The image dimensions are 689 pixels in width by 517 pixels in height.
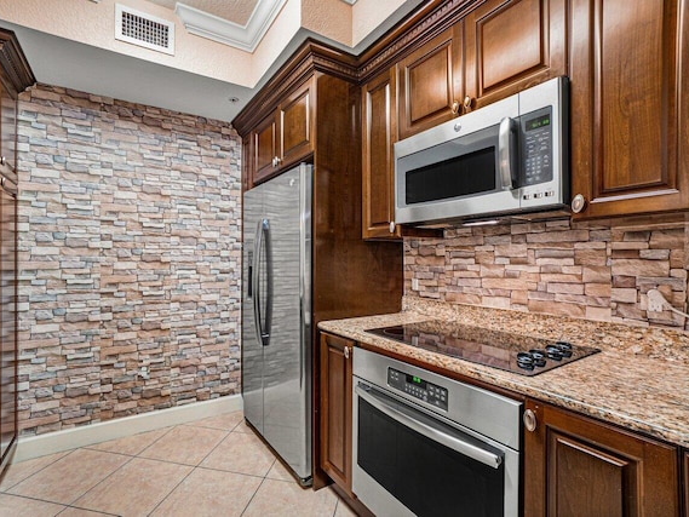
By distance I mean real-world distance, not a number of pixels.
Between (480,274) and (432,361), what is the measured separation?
30.8 inches

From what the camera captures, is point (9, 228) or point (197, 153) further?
point (197, 153)

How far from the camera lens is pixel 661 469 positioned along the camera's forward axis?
82 centimetres

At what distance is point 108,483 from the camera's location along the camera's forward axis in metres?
2.03

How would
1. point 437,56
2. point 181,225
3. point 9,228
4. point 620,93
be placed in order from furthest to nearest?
1. point 181,225
2. point 9,228
3. point 437,56
4. point 620,93

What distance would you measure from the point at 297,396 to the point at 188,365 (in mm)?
1214

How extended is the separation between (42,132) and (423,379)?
2747mm

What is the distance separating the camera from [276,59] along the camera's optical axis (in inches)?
83.1

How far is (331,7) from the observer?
6.38ft

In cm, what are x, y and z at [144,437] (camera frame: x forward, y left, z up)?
(255, 143, -128)

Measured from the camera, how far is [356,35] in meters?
2.01

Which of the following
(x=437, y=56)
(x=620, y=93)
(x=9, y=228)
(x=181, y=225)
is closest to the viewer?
(x=620, y=93)

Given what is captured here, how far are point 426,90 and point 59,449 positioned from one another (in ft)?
10.2

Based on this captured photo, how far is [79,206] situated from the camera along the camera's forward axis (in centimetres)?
240

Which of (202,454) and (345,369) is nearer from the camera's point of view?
(345,369)

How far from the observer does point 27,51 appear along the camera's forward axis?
1.93 metres

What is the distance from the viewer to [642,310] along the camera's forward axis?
141 cm

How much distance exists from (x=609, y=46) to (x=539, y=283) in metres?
0.95

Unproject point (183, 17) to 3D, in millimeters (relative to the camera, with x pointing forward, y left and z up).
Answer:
(2109, 950, 1418)

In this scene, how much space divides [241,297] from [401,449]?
1950 mm

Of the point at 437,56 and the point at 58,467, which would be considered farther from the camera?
the point at 58,467

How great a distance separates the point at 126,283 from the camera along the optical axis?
2.56 meters

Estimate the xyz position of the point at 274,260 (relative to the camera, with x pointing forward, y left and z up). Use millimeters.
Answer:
(2254, 440, -15)
